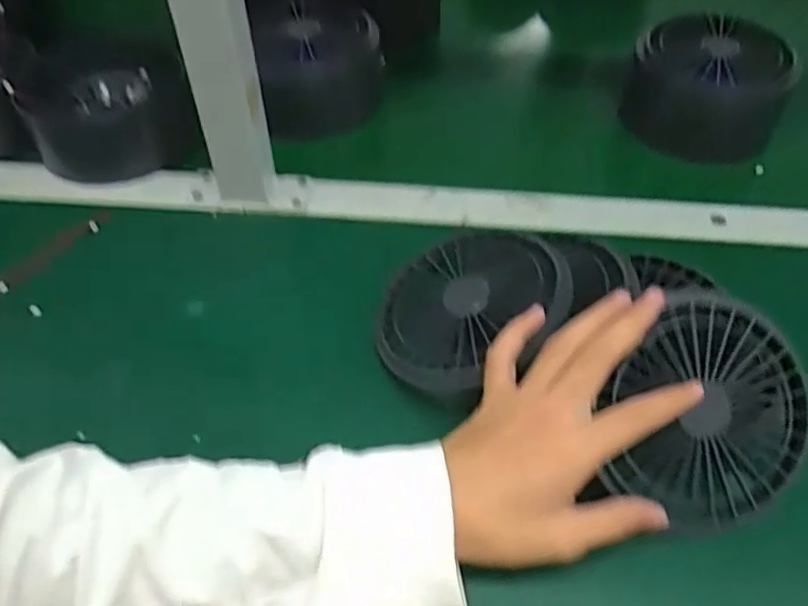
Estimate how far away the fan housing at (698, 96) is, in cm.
60.9
